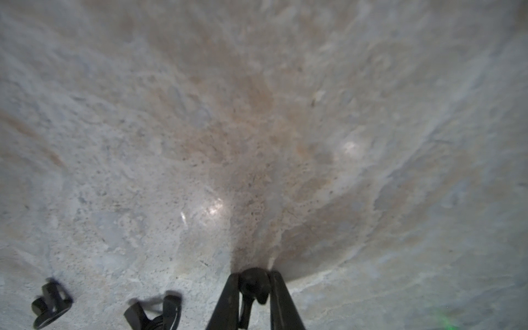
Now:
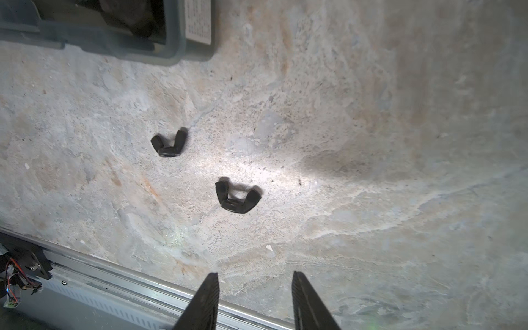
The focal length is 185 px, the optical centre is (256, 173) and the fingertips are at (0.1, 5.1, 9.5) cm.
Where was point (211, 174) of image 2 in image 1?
[118, 304]
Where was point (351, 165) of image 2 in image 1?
[238, 212]
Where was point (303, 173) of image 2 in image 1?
[197, 252]
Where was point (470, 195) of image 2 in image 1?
[438, 148]
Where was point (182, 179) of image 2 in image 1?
[101, 322]
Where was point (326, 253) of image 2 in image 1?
[309, 314]
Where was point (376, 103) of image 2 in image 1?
[190, 122]
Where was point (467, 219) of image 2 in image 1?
[462, 181]
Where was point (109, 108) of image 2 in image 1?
out of view
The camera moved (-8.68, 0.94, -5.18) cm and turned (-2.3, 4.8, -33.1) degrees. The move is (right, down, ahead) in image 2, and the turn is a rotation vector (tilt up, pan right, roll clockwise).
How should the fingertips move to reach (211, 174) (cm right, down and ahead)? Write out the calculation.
Match in image 1: (118, 304)
Lens distortion: small
With the camera's turn undone = (118, 304) rotated by (2.3, -4.8, 33.1) degrees = (44, 198)
Disparity in x = 44 − 211 = -167 px
Pixels from centre = 44 − 256 = -212 px
Depth = (focal length × move right − pixels from centre × move ahead) ÷ disparity = (185 × (-8.68) − (-212) × (-5.18)) ÷ (-167) = (-1605.8 − 1098.16) ÷ (-167) = -2703.96 ÷ (-167) = 16.2 cm
Right of the camera = (x − centre x) × depth ÷ focal length = (211 − 256) × 16.2 ÷ 185 = -3.9 cm
Down from the camera = (y − centre y) × depth ÷ focal length = (174 − 173) × 16.2 ÷ 185 = 0.1 cm
Offset = (right, down, depth) − fingertips = (-3.9, 0.1, 16.2) − (0.1, 5.1, 9.5) = (-4.0, -5.0, 6.7) cm
Between the fingers? no
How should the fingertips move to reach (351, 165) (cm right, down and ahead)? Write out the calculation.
Match in image 1: (238, 212)
Lens distortion: small
With the camera's turn undone = (238, 212) rotated by (2.3, -4.8, 33.1) degrees = (207, 185)
Disparity in x = 207 − 351 = -144 px
Pixels from centre = 207 − 256 = -49 px
Depth = (focal length × move right − pixels from centre × move ahead) ÷ disparity = (185 × (-8.68) − (-49) × (-5.18)) ÷ (-144) = (-1605.8 − 253.82) ÷ (-144) = -1859.62 ÷ (-144) = 12.9 cm
Right of the camera = (x − centre x) × depth ÷ focal length = (351 − 256) × 12.9 ÷ 185 = 6.6 cm
Down from the camera = (y − centre y) × depth ÷ focal length = (165 − 173) × 12.9 ÷ 185 = -0.6 cm
Offset = (right, down, depth) − fingertips = (6.6, -0.6, 12.9) − (0.1, 5.1, 9.5) = (6.5, -5.7, 3.4) cm
Between the fingers? no
